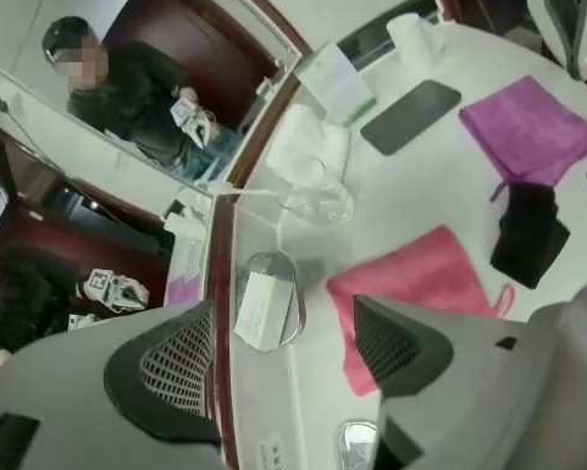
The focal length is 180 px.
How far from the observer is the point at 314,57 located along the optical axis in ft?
0.747

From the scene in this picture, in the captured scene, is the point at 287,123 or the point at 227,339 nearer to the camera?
the point at 227,339

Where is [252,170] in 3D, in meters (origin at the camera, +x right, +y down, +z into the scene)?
(-0.066, -0.102, 0.273)

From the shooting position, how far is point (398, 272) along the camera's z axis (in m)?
0.184

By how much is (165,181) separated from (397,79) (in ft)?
2.446

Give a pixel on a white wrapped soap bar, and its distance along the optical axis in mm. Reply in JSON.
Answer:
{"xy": [258, 309], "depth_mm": 172}

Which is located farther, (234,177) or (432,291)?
(234,177)

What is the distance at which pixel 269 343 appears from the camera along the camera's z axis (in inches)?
6.51

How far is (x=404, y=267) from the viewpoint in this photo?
0.182 m

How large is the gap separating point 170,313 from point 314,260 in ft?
0.736

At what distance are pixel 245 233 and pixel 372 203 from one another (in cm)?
18.9

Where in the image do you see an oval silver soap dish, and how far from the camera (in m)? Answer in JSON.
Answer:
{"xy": [292, 314], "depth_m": 0.175}

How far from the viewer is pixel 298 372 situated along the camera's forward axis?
23.0cm

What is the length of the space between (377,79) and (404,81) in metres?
0.068

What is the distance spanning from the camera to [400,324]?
65 mm

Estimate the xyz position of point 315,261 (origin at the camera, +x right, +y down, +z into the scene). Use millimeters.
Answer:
(33, 40, 276)

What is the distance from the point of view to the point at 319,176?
28.0 centimetres

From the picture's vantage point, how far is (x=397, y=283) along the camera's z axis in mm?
183

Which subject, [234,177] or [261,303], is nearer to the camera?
[261,303]
